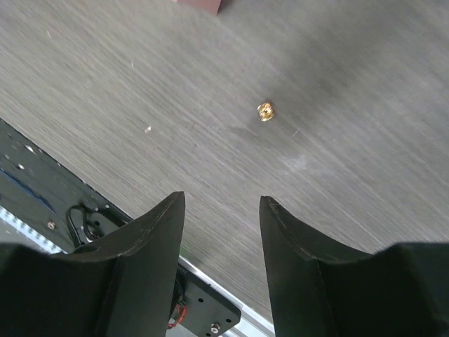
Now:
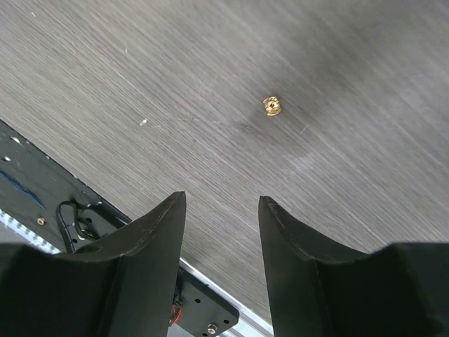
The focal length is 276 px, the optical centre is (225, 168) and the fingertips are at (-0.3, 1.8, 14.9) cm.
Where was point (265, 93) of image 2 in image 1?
[259, 100]
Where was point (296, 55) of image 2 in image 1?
[286, 65]
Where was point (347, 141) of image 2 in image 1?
[336, 142]
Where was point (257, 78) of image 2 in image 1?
[251, 87]
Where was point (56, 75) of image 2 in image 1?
[68, 88]
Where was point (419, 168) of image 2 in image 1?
[404, 166]
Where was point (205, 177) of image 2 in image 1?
[206, 179]
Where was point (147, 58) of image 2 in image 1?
[151, 71]
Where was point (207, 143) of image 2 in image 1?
[207, 147]
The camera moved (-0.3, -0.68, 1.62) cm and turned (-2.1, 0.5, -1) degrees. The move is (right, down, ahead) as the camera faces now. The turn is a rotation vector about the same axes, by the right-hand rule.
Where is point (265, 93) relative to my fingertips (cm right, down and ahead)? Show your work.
Match in image 1: (259, 100)
Lens distortion: small
With the camera's turn undone = (259, 100) rotated by (2.1, -0.5, 1) degrees = (258, 90)
Parallax in x = 258 - 265 = -7 px, too small to triangulate
Depth by eye: about 19.2 cm
Right of the camera = (x - centre x) * depth / focal length = (265 - 225) * 19.2 / 276 = 2.8 cm
Down from the camera = (y - centre y) * depth / focal length = (93 - 168) * 19.2 / 276 = -5.2 cm
From the fingertips = (right, down, depth) - fingertips = (2.8, -5.2, 19.2) - (-0.3, 1.8, 14.9) = (3.1, -7.0, 4.3) cm
Between the fingers? no
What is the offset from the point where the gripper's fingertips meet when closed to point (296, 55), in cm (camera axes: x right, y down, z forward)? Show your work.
Match in image 1: (286, 65)
Lens distortion: small
With the camera's turn undone = (286, 65) rotated by (2.1, -0.5, 1) degrees = (286, 55)
Parallax in x = 286 - 296 = -10 px
Pixels from centre = 286 - 225 = 61 px
Depth = (focal length * move right - pixels from centre * move ahead) / parallax = (276 * (-0.3) - 61 * 1.62) / (-10) = (-82.8 - 98.82) / (-10) = -181.62 / (-10) = 18.2 cm
Right of the camera = (x - centre x) * depth / focal length = (296 - 225) * 18.2 / 276 = 4.7 cm
Down from the camera = (y - centre y) * depth / focal length = (55 - 168) * 18.2 / 276 = -7.5 cm
From the fingertips = (right, down, depth) - fingertips = (4.7, -7.5, 18.2) - (-0.3, 1.8, 14.9) = (5.0, -9.3, 3.3) cm
Between the fingers? no
